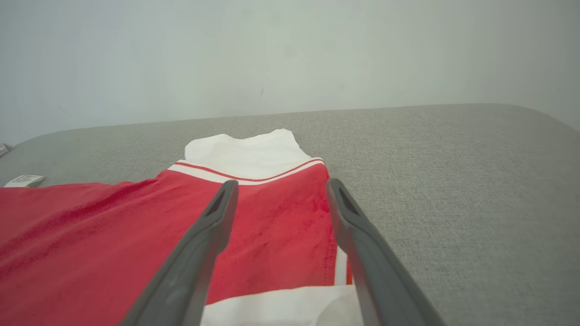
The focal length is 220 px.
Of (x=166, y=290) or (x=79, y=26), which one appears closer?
(x=166, y=290)

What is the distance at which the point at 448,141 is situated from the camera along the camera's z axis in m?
0.251

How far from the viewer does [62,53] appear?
51.0 centimetres

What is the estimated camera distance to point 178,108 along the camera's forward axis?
1.883ft

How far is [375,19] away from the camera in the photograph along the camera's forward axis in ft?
1.398

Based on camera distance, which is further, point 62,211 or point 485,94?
point 485,94

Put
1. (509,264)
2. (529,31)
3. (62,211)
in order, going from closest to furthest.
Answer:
(509,264) → (62,211) → (529,31)

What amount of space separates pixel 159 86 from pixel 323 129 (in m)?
0.469

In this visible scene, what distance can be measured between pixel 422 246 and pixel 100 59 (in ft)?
2.429

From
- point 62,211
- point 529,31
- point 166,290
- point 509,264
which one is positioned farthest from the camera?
point 529,31

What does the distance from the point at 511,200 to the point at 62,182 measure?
46.9 centimetres

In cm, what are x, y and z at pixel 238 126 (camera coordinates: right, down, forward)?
(-8.1, -8.6, 35.0)

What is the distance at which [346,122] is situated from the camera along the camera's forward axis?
0.318m

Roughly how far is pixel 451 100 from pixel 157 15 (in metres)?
0.671

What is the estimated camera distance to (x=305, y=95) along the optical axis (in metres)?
0.525

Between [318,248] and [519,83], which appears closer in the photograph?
[318,248]

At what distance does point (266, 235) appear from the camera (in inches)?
6.50

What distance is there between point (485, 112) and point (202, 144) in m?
0.403

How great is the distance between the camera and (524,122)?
28.9 cm

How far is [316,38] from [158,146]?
0.374m

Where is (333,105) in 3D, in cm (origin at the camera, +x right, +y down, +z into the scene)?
(10.4, -18.0, 53.2)

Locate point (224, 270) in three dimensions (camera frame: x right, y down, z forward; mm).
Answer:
(-44, 60, 149)

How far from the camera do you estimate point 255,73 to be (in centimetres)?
50.9
